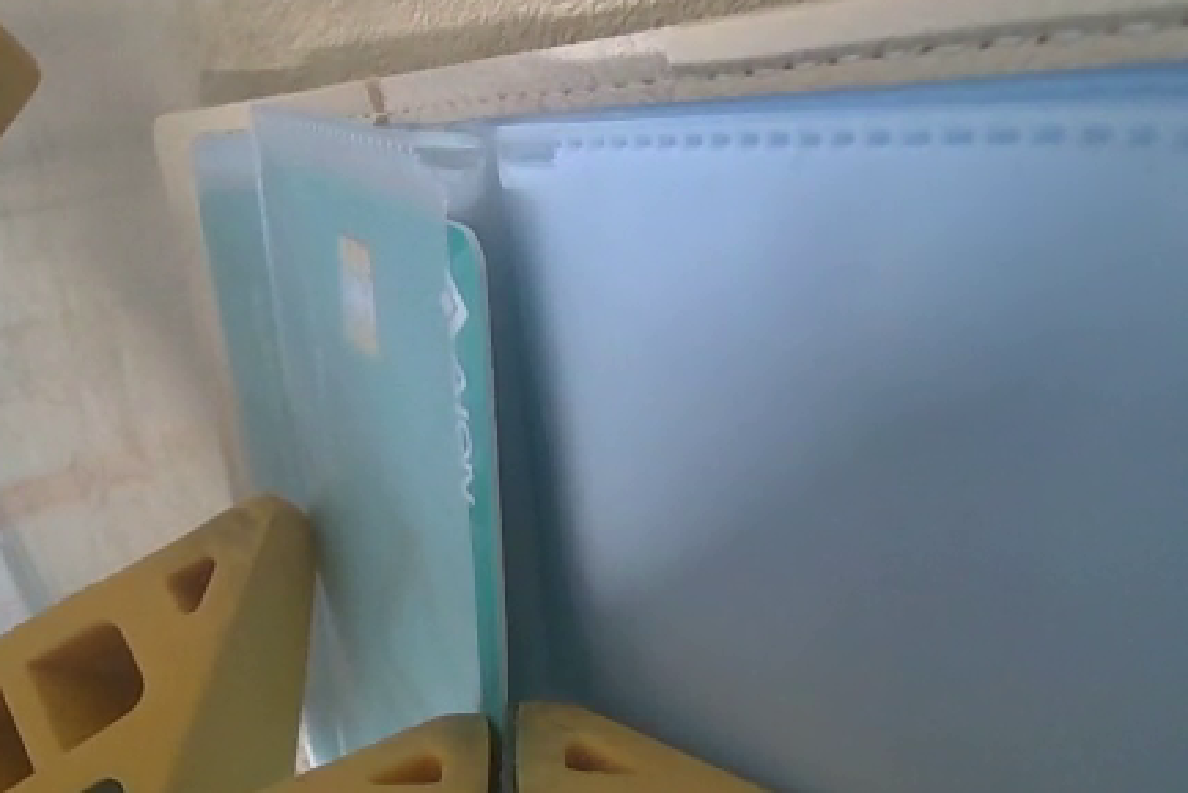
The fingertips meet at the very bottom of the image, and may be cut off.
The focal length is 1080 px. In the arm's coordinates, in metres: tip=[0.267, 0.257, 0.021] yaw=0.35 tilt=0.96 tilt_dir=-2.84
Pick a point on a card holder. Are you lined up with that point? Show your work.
Card holder: at (917, 487)
Going straight down, the gripper lands at: (568, 729)
Gap right in the picture ≈ 0.030 m
Gap up in the picture ≈ 0.039 m
Picture right, in the arm's axes = (cos(yaw), sin(yaw)) = (cos(0.35), sin(0.35)) = (0.939, 0.343)
Picture up, in the arm's axes = (-sin(yaw), cos(yaw)) = (-0.343, 0.939)
Move = gap right * picture right + gap up * picture up = 0.030 * (0.939, 0.343) + 0.039 * (-0.343, 0.939) = (0.015, 0.047) m
New position = tip + move = (0.267, 0.257) + (0.015, 0.047) = (0.282, 0.304) m
Distance to move = sqrt(0.015^2 + 0.047^2) = 0.049 m
Lined up (within 0.02 m)? 0.049 >= 0.02, so no
